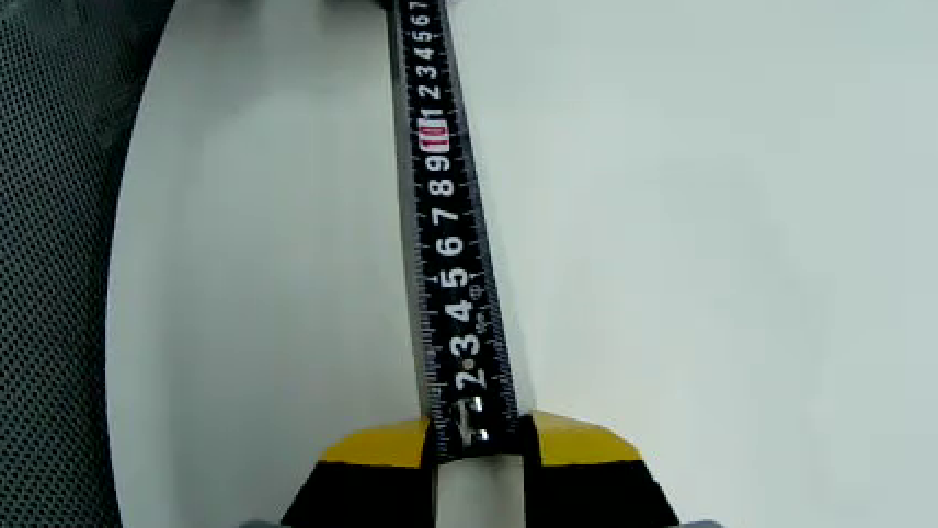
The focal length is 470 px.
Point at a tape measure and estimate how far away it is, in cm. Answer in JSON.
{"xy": [461, 347], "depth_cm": 12.2}
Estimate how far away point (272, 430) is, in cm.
12.7
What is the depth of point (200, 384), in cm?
13.3
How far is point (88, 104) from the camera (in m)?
0.178
